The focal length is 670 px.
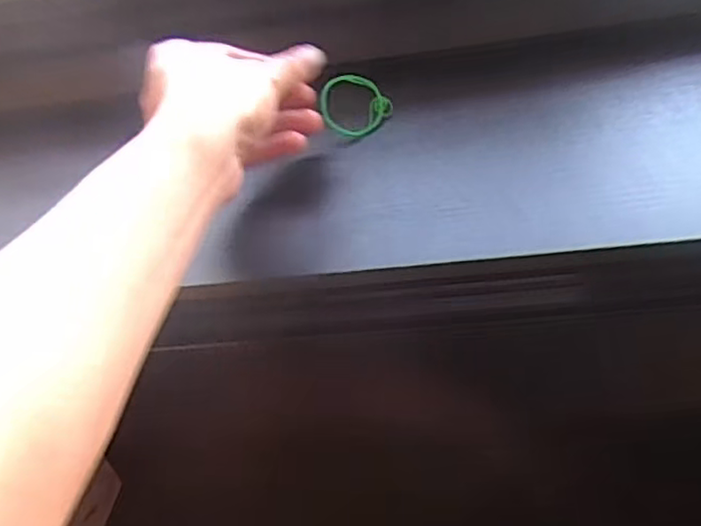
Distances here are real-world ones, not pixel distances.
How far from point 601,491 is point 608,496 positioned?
12 mm

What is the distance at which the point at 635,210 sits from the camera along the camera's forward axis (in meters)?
0.348

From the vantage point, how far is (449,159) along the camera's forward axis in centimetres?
39.9

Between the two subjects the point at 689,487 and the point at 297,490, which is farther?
the point at 297,490

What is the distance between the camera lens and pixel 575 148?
38.6 centimetres

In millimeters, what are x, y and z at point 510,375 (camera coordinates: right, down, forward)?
(269, 188, 1124)

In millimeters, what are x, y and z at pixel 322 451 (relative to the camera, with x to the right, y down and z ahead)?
(-54, 362, 1283)

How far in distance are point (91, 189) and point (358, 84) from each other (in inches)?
8.92

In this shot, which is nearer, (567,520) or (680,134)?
(680,134)

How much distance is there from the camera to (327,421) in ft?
4.185

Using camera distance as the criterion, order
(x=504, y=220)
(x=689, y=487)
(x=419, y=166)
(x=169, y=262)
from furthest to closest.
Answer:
(x=689, y=487)
(x=419, y=166)
(x=504, y=220)
(x=169, y=262)

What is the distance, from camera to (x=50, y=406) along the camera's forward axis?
0.641 feet

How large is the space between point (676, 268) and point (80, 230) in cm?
103.3

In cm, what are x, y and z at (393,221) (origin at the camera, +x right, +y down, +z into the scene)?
(2.4, -2.3, 37.1)

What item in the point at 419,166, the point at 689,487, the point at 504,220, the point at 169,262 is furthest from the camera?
the point at 689,487

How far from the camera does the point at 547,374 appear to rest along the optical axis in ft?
3.573

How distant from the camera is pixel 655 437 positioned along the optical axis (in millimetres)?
1035

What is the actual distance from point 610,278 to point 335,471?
615 mm

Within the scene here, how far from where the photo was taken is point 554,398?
42.66 inches

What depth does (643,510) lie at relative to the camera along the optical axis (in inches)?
39.99

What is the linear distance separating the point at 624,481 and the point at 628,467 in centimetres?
2.1

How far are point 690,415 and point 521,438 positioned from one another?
258 mm
